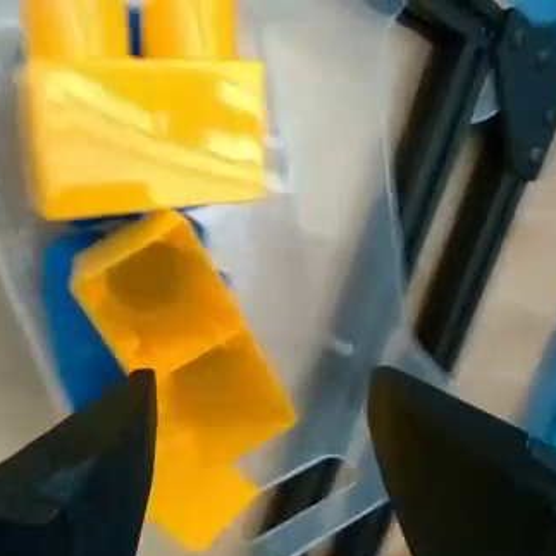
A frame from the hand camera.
Q: Could you tell me how far to the left or right the yellow block near (148, 290) is from the fingers? I need it in centimeters. Use signs: + is right.
A: -2.6
Q: How far forward must the end effector still travel before its fingertips draw even with the yellow block near (148, 290)? I need it in centimeters.
A: 3.6
